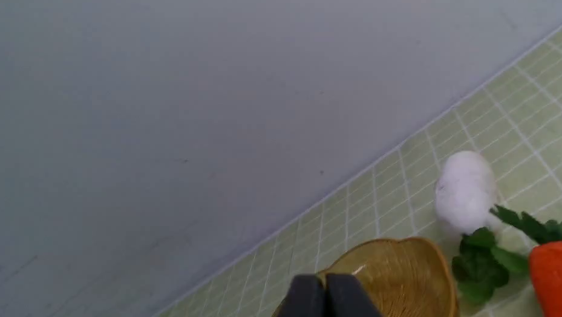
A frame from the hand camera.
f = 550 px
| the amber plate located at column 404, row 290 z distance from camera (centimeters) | 50 |
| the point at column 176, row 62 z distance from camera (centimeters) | 77 |
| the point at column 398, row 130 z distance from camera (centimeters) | 79 |
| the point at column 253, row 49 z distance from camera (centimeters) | 75 |
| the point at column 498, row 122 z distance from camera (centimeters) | 63 |
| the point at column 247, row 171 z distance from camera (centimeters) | 84 |
